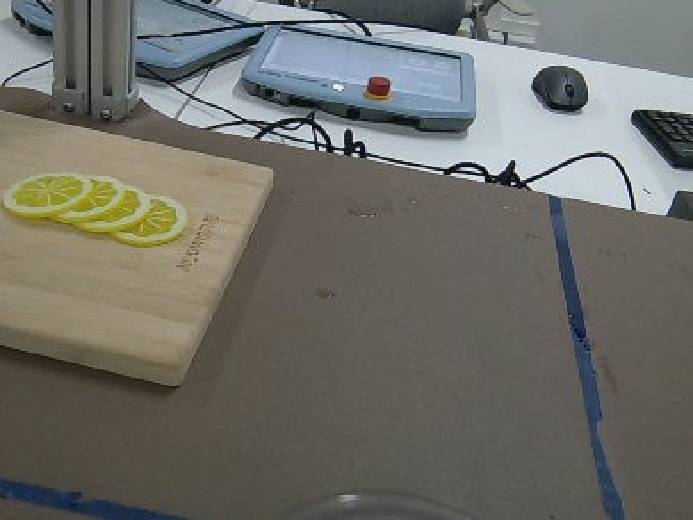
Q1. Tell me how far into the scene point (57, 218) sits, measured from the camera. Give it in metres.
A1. 0.528 metres.

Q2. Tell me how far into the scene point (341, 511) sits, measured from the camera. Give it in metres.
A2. 0.410 metres.

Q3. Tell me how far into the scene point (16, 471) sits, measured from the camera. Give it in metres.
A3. 0.394 metres.

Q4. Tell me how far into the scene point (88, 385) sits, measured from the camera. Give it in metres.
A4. 0.448 metres.

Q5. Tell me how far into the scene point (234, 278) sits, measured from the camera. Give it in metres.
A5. 0.547 metres.

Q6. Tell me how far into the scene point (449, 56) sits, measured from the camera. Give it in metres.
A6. 1.171 metres.

